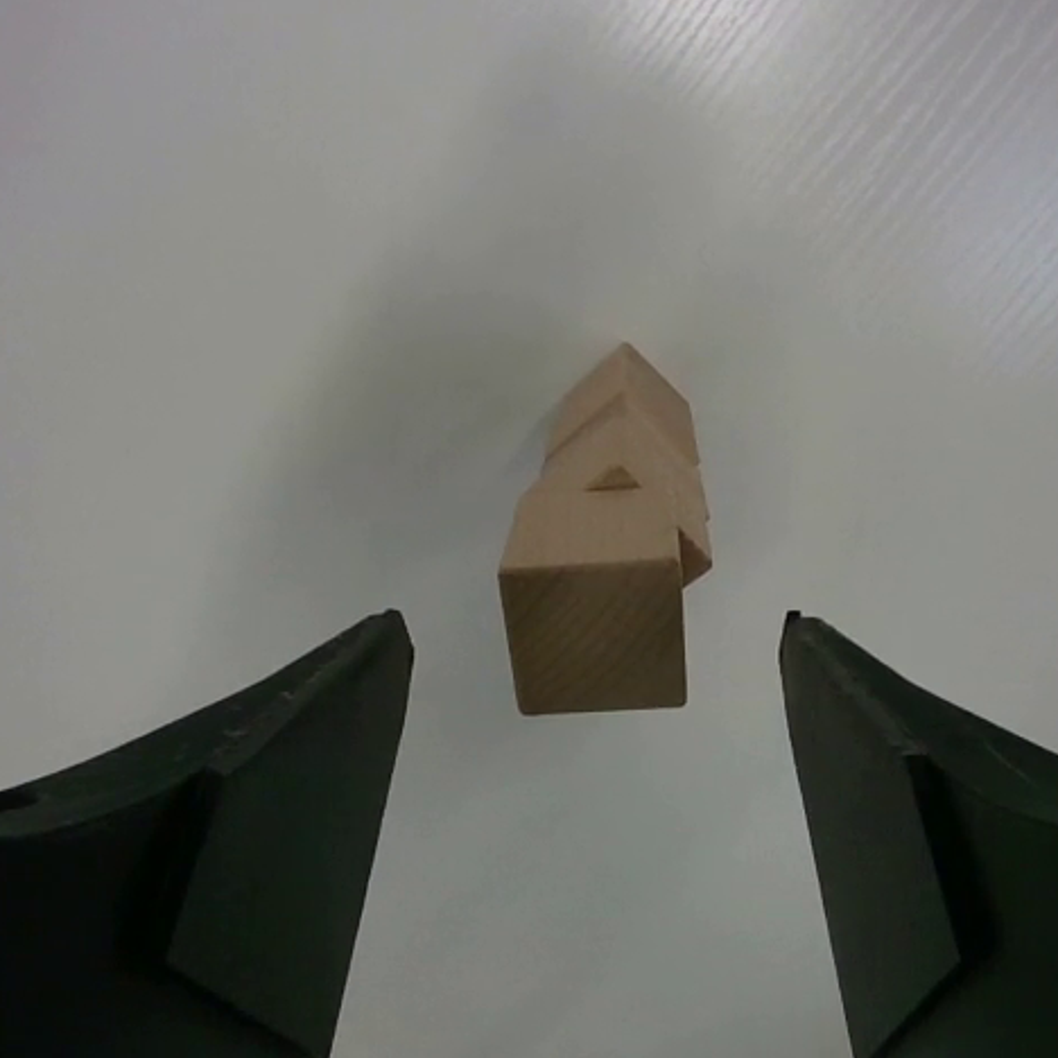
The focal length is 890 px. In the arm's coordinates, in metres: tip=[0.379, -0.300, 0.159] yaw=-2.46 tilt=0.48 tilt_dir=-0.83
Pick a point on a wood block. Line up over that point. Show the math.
Wood block: at (593, 559)
Spot straight below the gripper: (591, 621)
Gap right in the picture ≈ 0.000 m
Gap up in the picture ≈ 0.011 m
Picture right, in the arm's axes = (cos(yaw), sin(yaw)) = (cos(-2.46), sin(-2.46)) = (-0.777, -0.630)
Picture up, in the arm's axes = (-sin(yaw), cos(yaw)) = (0.630, -0.777)
Move = gap right × picture right + gap up × picture up = 0.000 × (-0.777, -0.630) + 0.011 × (0.630, -0.777) = (0.007, -0.009) m
Target = tip + move = (0.379, -0.300) + (0.007, -0.009) = (0.386, -0.309) m
Length of the move = √(0.007² + (-0.009)²) = 0.011 m
Lined up already (within 0.02 m)? 0.011 < 0.02, so yes
